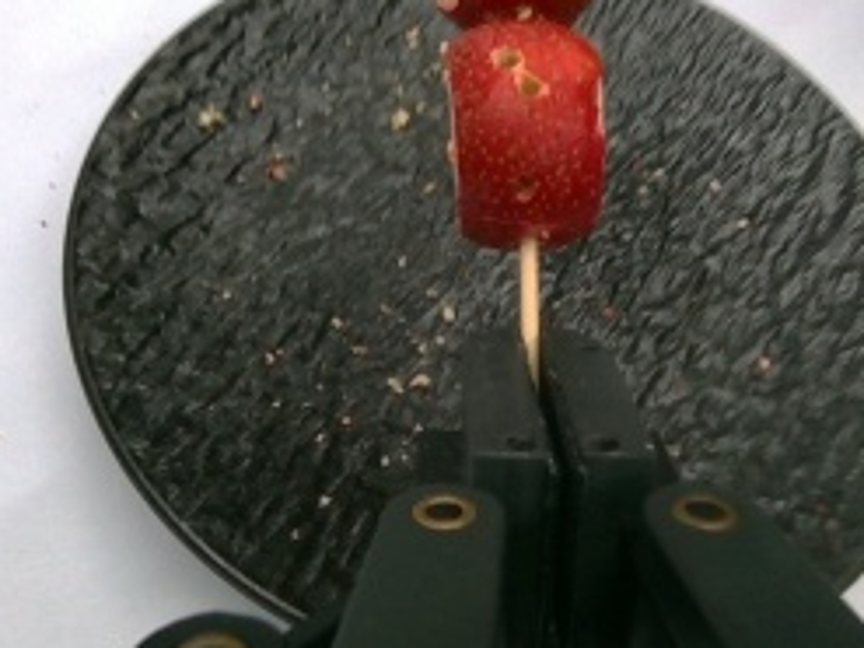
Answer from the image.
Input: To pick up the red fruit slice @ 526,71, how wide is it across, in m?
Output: Best guess: 0.019 m.
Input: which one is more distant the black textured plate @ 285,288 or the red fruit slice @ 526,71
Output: I'd go with the black textured plate.
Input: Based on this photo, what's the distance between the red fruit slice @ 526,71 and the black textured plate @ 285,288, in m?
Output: Close to 0.100 m.
